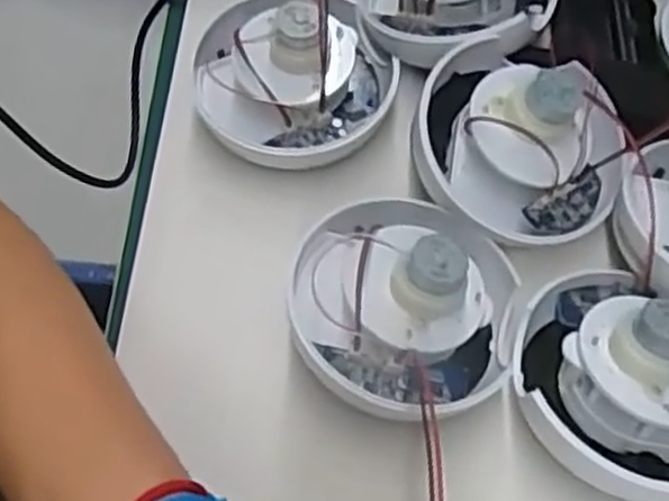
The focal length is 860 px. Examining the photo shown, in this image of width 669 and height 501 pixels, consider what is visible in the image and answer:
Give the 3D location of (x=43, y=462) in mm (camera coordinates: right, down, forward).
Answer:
(-109, 80, 317)

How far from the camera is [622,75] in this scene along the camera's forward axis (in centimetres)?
45.5

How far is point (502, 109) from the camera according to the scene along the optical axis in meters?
0.417

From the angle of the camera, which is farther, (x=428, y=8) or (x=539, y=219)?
(x=428, y=8)

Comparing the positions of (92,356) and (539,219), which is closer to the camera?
(92,356)

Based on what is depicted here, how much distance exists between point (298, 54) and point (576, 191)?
0.152 meters

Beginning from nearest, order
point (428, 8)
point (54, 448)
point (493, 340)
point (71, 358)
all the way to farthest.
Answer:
point (54, 448)
point (71, 358)
point (493, 340)
point (428, 8)

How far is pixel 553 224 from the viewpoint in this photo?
0.418 meters

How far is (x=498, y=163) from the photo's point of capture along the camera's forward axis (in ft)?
1.354

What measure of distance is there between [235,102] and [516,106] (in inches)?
5.35

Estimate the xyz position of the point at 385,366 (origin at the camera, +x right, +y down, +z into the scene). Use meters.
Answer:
(0.022, 0.050, 0.373)

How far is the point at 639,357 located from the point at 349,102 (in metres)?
0.189

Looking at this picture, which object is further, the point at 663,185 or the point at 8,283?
the point at 663,185

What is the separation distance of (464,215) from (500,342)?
6.2cm

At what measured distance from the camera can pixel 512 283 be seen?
409 mm

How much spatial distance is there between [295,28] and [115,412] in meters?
0.202

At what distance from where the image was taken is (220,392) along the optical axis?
1.383 feet

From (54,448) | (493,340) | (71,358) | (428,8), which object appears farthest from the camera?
(428,8)

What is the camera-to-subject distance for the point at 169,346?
428 millimetres

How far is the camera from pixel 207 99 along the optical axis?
1.393 feet

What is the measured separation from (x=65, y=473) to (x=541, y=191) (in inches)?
9.70

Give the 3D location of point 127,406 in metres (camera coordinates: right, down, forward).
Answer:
(-0.085, 0.064, 0.348)

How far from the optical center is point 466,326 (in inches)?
14.79
